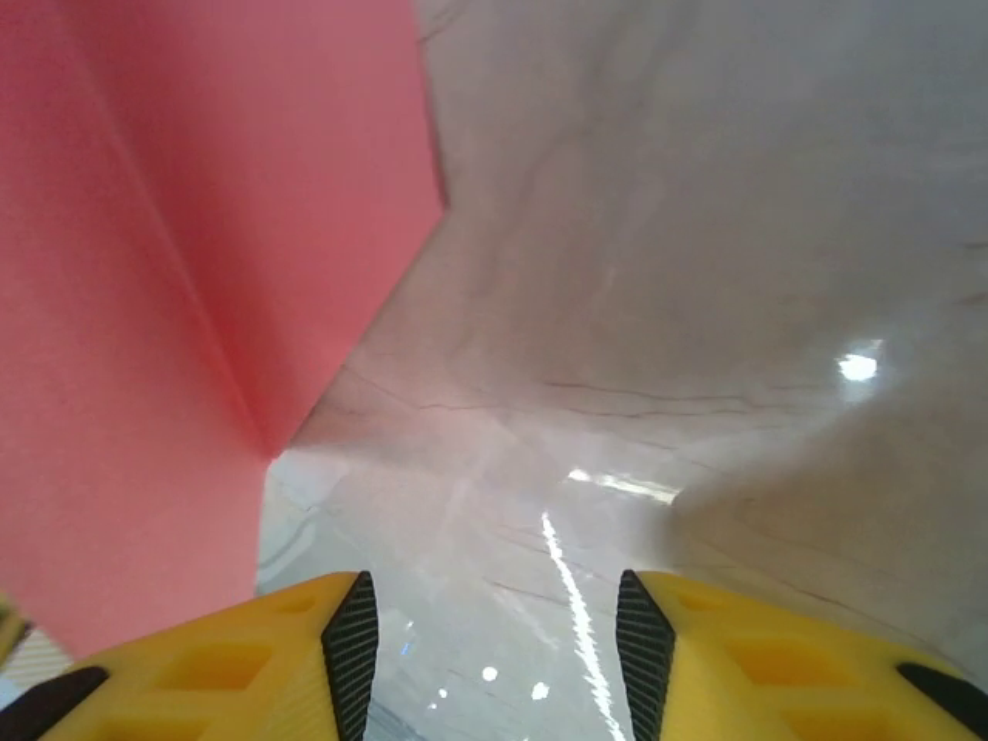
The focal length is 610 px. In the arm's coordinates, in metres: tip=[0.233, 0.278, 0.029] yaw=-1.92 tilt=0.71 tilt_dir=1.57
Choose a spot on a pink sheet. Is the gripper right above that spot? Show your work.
Pink sheet: at (221, 193)
Going straight down, the gripper lands at: (570, 514)
Gap right in the picture ≈ -0.077 m
Gap up in the picture ≈ 0.041 m
Picture right, in the arm's axes = (cos(yaw), sin(yaw)) = (cos(-1.92), sin(-1.92)) = (-0.342, -0.940)
Picture up, in the arm's axes = (-sin(yaw), cos(yaw)) = (0.940, -0.342)
Move = gap right × picture right + gap up × picture up = -0.077 × (-0.342, -0.940) + 0.041 × (0.940, -0.342) = (0.065, 0.058) m
Goal = tip + move = (0.233, 0.278) + (0.065, 0.058) = (0.298, 0.336) m
Distance to move = √(0.065² + 0.058²) = 0.087 m
Lined up (within 0.02 m)? 0.087 ≥ 0.02, so no
